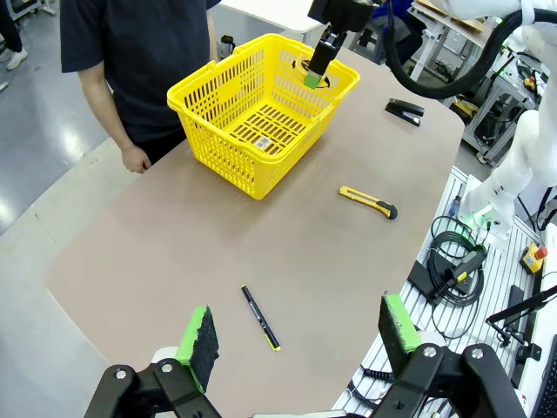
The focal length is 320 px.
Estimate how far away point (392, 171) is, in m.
0.768
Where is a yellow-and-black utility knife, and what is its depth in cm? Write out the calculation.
Location: (385, 208)
Edges: (341, 187), (397, 215)
Size in the image = √((397 - 341)² + (215 - 187)²) = 63 px
Real size ≈ 14.4 cm
Distance = focal length · real size / size in the image = 320 · 14.4 / 63 = 73.1 cm
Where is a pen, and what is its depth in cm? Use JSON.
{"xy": [271, 339], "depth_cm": 52.3}
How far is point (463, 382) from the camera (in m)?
0.080
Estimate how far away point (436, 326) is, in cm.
71.9
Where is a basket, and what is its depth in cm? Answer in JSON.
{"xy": [250, 115], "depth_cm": 78.3}
